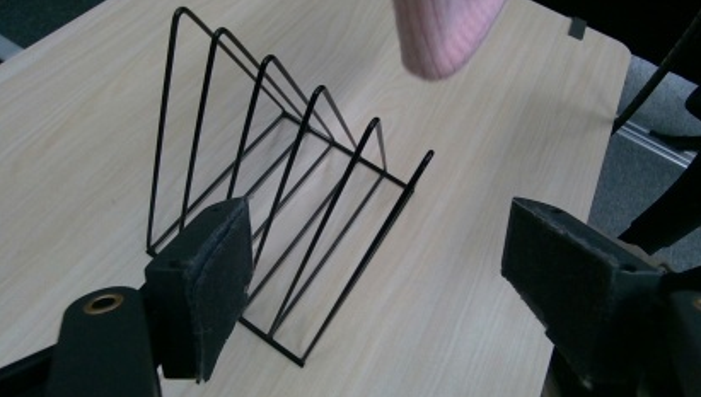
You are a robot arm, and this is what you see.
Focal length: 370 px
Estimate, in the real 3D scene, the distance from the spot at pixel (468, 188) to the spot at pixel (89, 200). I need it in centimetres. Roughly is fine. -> 36
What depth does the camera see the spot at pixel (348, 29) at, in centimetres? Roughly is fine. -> 47
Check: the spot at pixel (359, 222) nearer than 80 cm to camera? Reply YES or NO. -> YES
